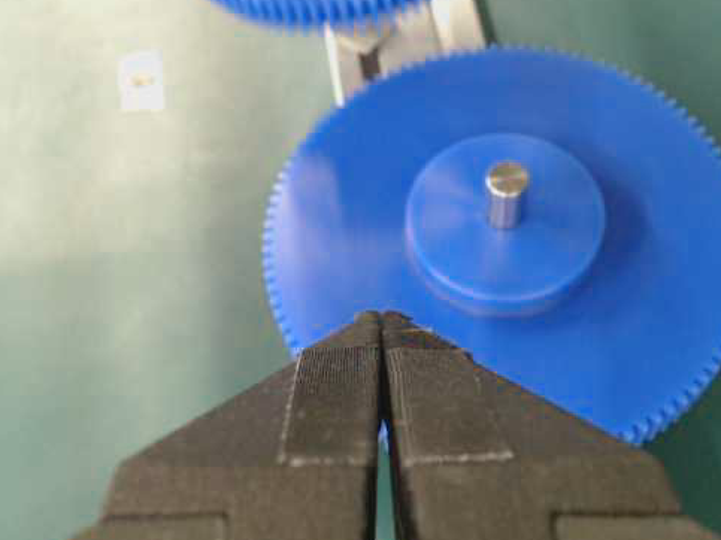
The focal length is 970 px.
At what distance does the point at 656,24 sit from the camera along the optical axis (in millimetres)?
376

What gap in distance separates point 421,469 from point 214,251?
0.256 meters

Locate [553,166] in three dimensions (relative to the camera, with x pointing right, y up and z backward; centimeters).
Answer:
(5.7, 3.1, -28.7)

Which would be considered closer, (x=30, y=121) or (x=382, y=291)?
(x=382, y=291)

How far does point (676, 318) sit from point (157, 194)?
189 millimetres

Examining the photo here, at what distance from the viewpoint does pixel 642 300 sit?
274 millimetres

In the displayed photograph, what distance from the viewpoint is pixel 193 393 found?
31.7 centimetres

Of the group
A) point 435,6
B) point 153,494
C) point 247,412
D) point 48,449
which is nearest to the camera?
point 153,494

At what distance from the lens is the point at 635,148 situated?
0.296 meters

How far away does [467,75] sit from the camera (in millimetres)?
315

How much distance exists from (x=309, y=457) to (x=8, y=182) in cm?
30.2

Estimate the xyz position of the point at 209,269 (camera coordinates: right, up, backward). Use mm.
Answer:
(-53, 0, -340)

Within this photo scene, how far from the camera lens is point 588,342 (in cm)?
27.1

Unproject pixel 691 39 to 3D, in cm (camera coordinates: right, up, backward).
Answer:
(12.6, 8.7, -37.1)

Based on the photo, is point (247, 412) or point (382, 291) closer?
point (247, 412)

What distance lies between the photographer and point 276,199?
0.301 meters

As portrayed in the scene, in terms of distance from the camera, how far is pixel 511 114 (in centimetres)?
30.7

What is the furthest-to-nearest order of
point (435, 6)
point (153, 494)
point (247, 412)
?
1. point (435, 6)
2. point (247, 412)
3. point (153, 494)

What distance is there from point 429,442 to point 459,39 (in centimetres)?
28.6

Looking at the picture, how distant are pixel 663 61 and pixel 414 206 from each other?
0.460ft

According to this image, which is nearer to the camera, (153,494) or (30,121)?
(153,494)

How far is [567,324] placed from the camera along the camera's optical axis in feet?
0.899

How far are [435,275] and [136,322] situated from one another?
11.4 cm
